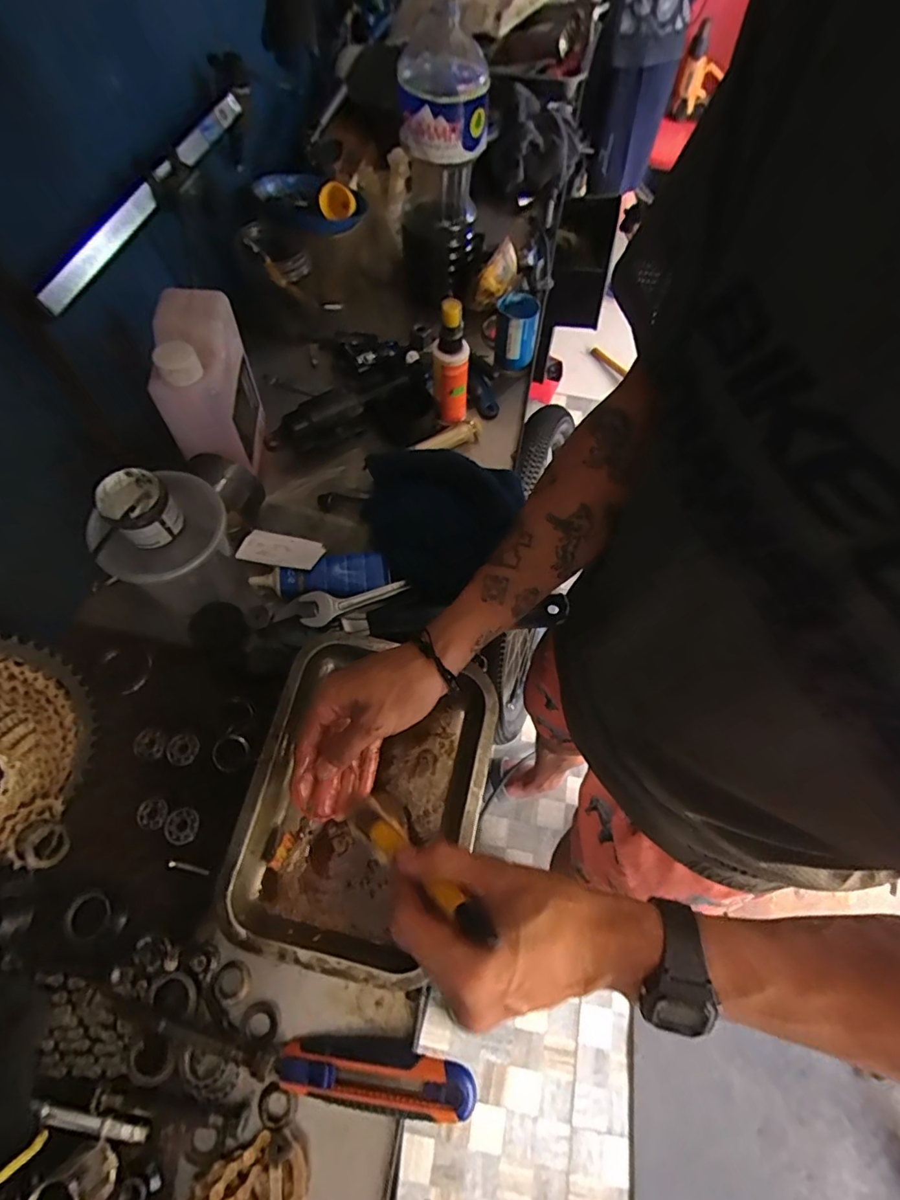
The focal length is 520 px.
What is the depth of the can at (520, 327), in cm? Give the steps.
Opposite edges: (519, 290), (515, 372)
True size ~ 10.9 cm
Size in pixels = sqrt((519 - 515)**2 + (372 - 290)**2) = 82 px
Distance = focal length * true size / size in pixels = 520 * 10.9 / 82 = 69.1 cm
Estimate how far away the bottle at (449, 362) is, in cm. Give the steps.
Opposite edges: (450, 297), (450, 426)
True size ~ 15.2 cm
Size in pixels = 426 - 297 = 129 px
Distance = focal length * true size / size in pixels = 520 * 15.2 / 129 = 61.3 cm
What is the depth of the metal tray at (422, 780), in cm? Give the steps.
Opposite edges: (384, 641), (281, 959)
True size ~ 28.5 cm
Size in pixels = sqrt((384 - 281)**2 + (959 - 641)**2) = 334 px
Distance = focal length * true size / size in pixels = 520 * 28.5 / 334 = 44.4 cm
